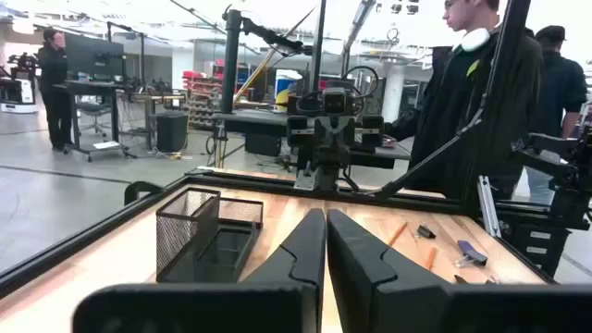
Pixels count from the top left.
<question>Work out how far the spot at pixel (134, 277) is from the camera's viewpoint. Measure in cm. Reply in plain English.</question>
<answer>The camera sees the spot at pixel (134, 277) at a depth of 36 centimeters.</answer>
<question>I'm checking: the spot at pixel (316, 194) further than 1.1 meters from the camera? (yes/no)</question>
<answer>no</answer>
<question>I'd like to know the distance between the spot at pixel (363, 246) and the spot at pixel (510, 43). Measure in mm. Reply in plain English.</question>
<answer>The direct distance between the spot at pixel (363, 246) and the spot at pixel (510, 43) works out to 676 millimeters.</answer>
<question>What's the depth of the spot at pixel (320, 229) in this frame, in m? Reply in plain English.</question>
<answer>The spot at pixel (320, 229) appears at a camera distance of 0.09 meters.</answer>
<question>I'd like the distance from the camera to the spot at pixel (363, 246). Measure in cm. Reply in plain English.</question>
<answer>The camera is separated from the spot at pixel (363, 246) by 7 centimeters.</answer>
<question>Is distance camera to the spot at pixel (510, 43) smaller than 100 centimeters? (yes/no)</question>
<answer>yes</answer>
